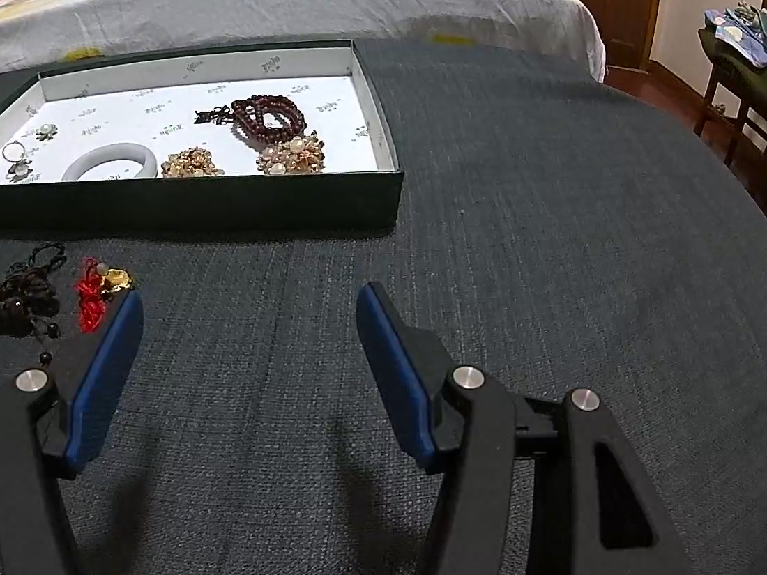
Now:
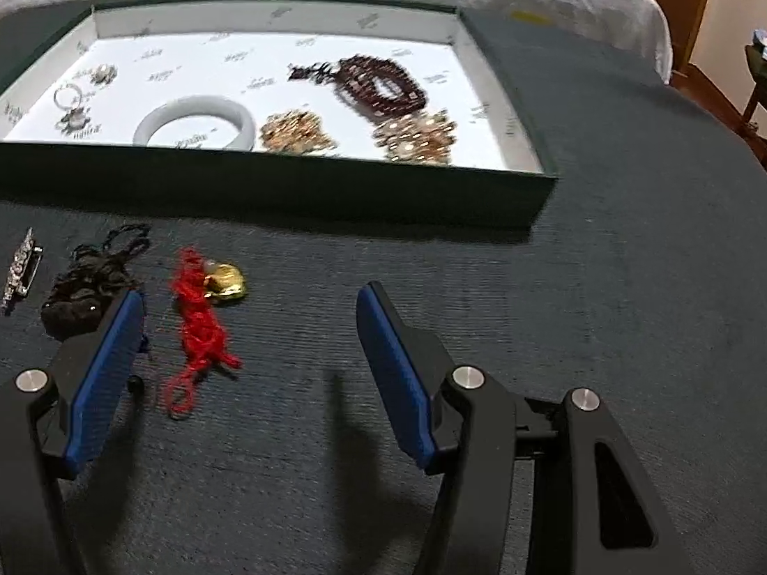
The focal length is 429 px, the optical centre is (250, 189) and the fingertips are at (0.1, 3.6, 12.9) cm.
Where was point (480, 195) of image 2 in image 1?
[334, 197]
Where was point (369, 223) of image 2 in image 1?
[248, 231]
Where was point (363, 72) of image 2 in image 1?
[255, 109]
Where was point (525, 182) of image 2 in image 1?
[371, 182]
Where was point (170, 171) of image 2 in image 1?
[85, 200]
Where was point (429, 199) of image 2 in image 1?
[290, 205]
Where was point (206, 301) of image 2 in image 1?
[102, 298]
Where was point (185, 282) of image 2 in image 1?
[86, 284]
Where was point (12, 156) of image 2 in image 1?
out of view
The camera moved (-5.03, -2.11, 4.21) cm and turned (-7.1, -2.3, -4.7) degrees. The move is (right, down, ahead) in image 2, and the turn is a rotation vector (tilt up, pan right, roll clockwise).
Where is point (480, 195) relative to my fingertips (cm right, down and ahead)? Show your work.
Match in image 1: (334, 197)
Lens distortion: too large to triangulate
Estimated depth: about 16.7 cm
Right of the camera: about 10.0 cm
Down from the camera: about 0.3 cm
Offset = (right, down, depth) - fingertips = (10.0, 0.3, 16.7) - (0.1, 3.6, 12.9) = (9.9, -3.3, 3.8) cm
Between the fingers? no
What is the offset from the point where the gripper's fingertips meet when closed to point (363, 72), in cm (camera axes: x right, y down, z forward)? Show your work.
Match in image 1: (255, 109)
Lens distortion: too large to triangulate
Estimated depth: about 26.6 cm
Right of the camera: about 7.4 cm
Down from the camera: about -7.7 cm
Offset = (right, down, depth) - fingertips = (7.4, -7.7, 26.6) - (0.1, 3.6, 12.9) = (7.3, -11.3, 13.7) cm
Between the fingers? no
